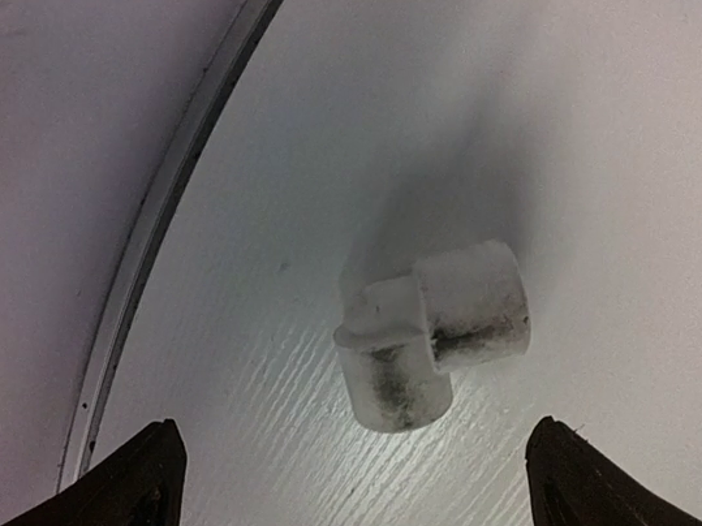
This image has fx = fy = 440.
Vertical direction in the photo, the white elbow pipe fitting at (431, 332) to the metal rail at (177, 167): up.
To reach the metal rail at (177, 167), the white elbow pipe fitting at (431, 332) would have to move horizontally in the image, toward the left.
